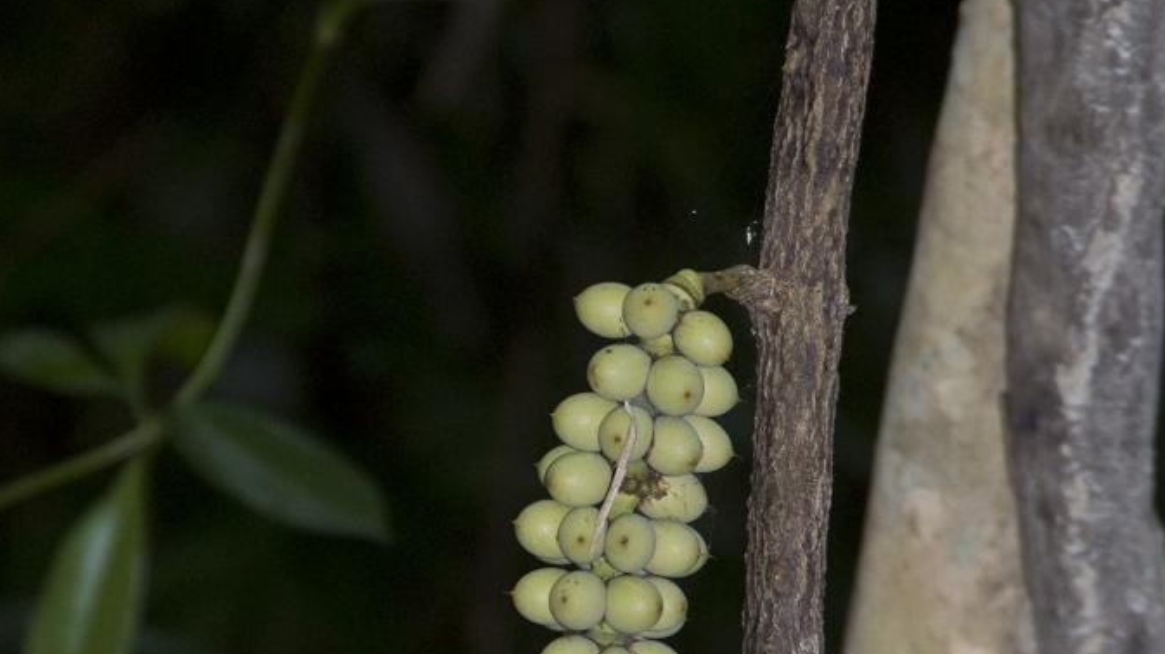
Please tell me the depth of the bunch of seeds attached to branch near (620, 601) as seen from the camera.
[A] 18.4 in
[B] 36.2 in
[A]
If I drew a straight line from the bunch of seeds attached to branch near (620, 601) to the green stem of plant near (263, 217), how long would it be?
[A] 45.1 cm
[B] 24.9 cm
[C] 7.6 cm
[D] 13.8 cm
[B]
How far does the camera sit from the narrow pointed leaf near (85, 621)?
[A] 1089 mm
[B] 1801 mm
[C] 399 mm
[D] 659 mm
[D]
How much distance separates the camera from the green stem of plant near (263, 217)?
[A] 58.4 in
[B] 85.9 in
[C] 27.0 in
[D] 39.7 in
[C]
